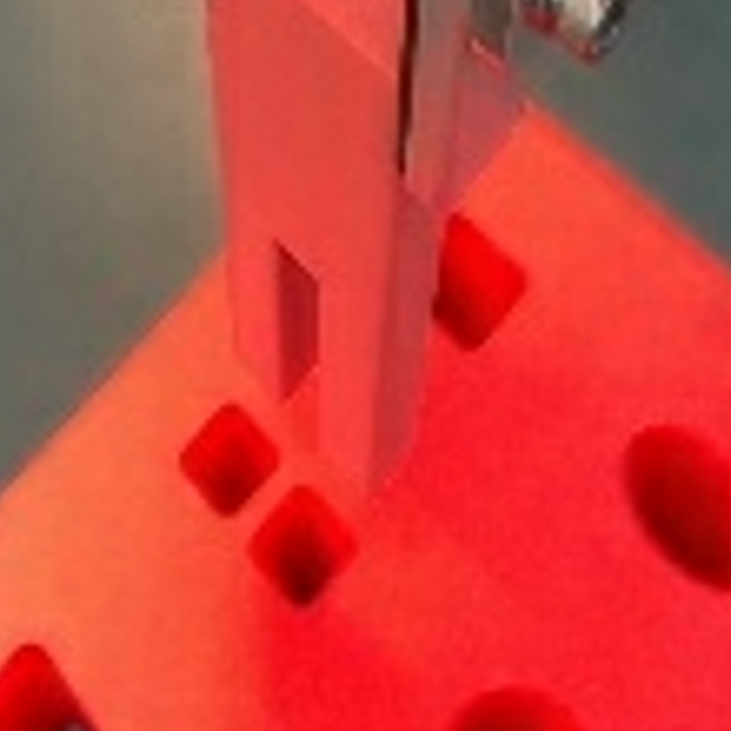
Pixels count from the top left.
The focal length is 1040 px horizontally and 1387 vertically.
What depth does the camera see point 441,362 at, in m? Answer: Depth: 0.266 m.
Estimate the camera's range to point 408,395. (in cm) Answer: 18.8 cm from the camera.
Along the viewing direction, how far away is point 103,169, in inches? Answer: It's 13.7 in away.
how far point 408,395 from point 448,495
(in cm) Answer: The distance is about 6.8 cm.
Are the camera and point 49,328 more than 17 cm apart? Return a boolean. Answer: true
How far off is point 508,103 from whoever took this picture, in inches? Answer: Approximately 5.3 in.
